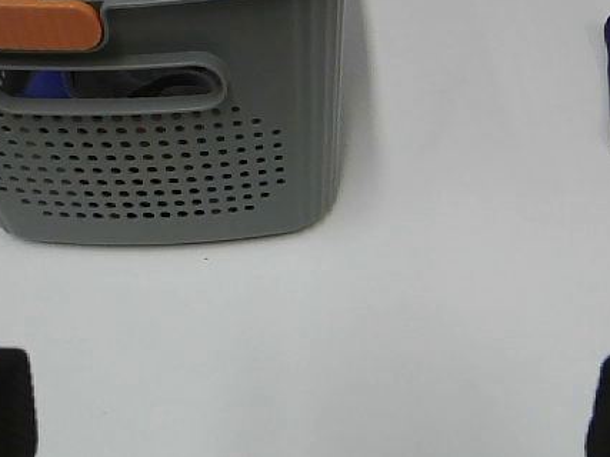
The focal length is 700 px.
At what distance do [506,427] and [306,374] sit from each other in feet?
0.359

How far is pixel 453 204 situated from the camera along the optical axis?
1.524 ft

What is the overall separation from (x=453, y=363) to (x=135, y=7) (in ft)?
0.811

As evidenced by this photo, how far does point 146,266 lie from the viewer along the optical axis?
1.469 feet

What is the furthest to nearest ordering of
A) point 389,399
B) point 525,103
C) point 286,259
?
point 525,103 → point 286,259 → point 389,399

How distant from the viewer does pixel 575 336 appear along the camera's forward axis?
40.0 centimetres

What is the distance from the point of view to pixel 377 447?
0.366 meters

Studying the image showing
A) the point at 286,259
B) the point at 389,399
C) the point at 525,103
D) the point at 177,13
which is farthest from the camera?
the point at 525,103

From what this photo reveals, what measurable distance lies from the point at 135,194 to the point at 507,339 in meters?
0.229

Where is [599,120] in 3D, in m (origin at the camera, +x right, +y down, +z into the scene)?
(0.213, -0.078, 0.507)

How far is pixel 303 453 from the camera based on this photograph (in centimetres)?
36.8

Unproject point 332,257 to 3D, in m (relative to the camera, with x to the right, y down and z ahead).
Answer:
(0.017, 0.018, 0.445)

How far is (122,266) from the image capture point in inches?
17.68

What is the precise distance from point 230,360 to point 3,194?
0.165 m

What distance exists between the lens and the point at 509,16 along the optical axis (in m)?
0.588

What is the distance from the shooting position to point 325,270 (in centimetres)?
43.9

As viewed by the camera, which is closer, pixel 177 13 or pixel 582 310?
pixel 177 13

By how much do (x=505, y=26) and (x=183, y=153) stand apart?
1.081 feet

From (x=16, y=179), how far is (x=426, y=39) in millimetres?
337

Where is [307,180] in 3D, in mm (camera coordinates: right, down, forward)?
(2, -28, 412)

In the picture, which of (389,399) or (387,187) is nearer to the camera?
(389,399)

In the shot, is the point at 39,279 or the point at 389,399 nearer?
the point at 389,399

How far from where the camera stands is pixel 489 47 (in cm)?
56.3
